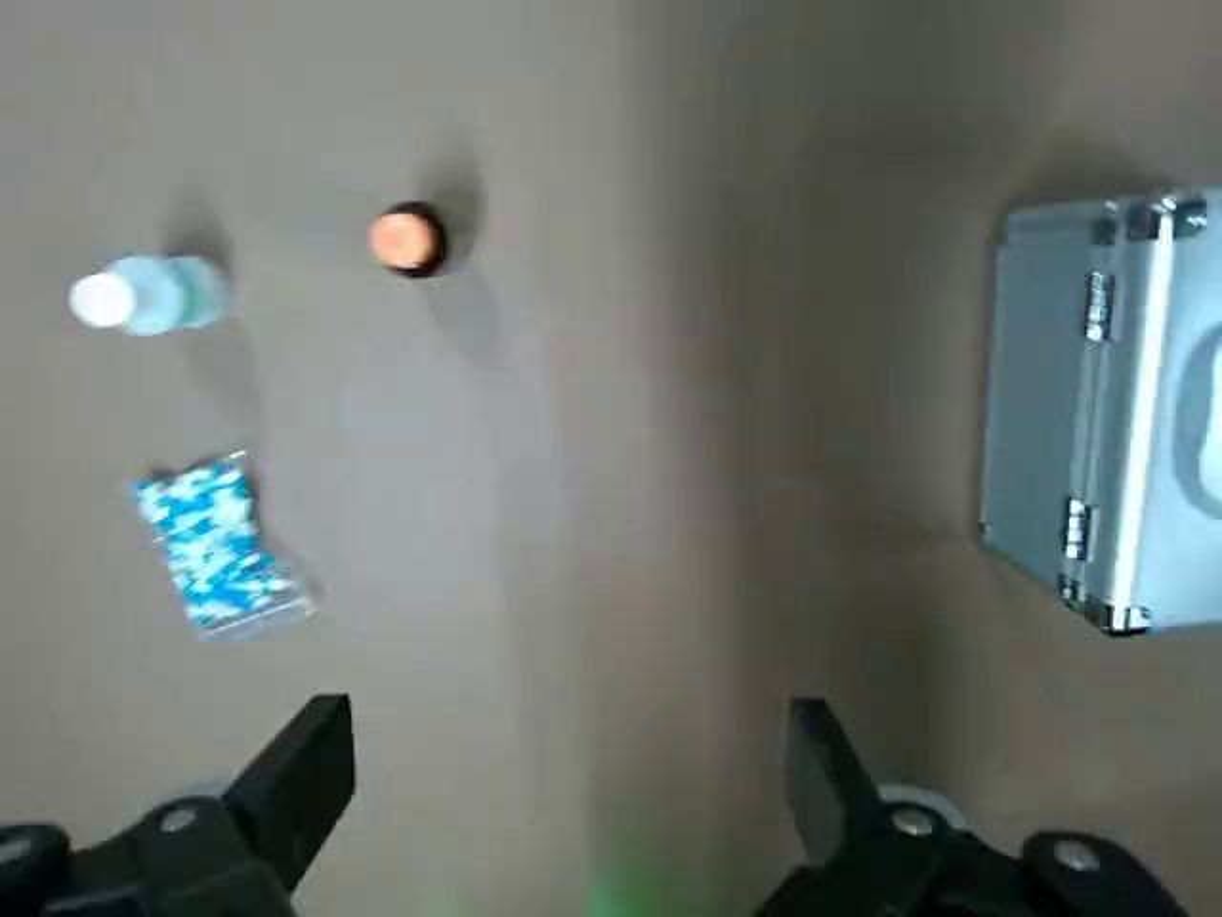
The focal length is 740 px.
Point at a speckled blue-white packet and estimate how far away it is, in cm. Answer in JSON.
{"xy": [239, 591], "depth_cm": 56.5}
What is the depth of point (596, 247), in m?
0.508
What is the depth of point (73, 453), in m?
0.537
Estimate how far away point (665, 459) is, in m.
0.551
